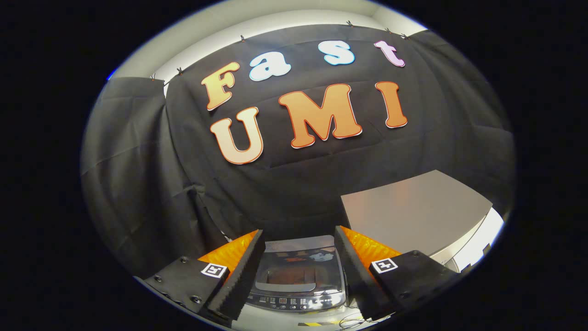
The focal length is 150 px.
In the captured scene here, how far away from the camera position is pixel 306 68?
0.604 metres

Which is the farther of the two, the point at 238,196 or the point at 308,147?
the point at 238,196

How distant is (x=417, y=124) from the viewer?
0.617 m

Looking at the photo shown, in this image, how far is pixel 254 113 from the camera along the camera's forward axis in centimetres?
69.8

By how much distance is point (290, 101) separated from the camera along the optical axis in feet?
2.182

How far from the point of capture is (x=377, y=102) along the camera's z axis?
62.1 cm

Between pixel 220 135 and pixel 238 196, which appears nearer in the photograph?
pixel 220 135

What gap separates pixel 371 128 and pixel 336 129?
0.622ft

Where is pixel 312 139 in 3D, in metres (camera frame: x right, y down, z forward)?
(0.071, -0.155, 0.715)

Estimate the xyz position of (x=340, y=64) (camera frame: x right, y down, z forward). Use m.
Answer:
(0.226, -0.638, 0.576)

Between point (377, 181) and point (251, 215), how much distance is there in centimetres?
81.3

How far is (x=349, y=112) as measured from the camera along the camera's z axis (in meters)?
0.654

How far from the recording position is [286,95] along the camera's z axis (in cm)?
65.8

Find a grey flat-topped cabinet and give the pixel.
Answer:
[413,211]

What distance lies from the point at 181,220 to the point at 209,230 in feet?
0.711

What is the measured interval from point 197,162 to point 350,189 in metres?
0.942

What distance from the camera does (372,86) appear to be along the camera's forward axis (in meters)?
0.595
